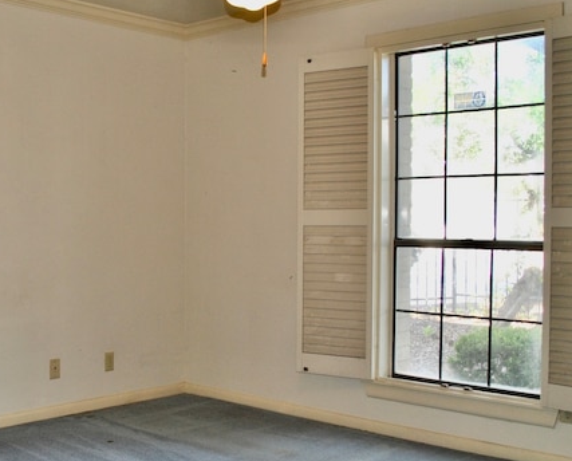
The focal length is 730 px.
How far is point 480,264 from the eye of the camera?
382 centimetres

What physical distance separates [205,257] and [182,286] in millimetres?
282

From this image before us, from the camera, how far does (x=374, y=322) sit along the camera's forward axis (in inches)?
158

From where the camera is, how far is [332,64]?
4.19 meters

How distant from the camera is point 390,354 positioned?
13.4 ft

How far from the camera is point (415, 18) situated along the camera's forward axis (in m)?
4.00

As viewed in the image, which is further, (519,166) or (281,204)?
(281,204)

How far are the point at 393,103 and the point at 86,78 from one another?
189cm

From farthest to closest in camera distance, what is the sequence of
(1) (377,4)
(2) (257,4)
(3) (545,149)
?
(1) (377,4) → (3) (545,149) → (2) (257,4)

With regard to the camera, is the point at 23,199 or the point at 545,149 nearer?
the point at 545,149

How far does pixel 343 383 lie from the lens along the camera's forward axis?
425 cm

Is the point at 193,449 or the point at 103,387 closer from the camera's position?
the point at 193,449

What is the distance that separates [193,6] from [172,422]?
253 cm

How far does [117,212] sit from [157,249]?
0.41 m

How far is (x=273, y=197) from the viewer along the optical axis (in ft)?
15.1

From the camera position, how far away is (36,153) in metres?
4.27

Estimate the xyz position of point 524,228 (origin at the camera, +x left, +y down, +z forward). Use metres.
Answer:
(-1.19, -0.01, 3.68)

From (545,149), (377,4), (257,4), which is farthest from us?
(377,4)

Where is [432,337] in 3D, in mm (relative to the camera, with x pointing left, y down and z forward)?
(-790, 577, 3989)

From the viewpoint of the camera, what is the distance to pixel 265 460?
11.9 ft

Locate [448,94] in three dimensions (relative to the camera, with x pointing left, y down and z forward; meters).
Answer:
(-0.86, -0.72, 3.94)

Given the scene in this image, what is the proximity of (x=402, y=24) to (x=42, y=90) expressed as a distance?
2111mm

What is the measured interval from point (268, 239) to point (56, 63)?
167 centimetres
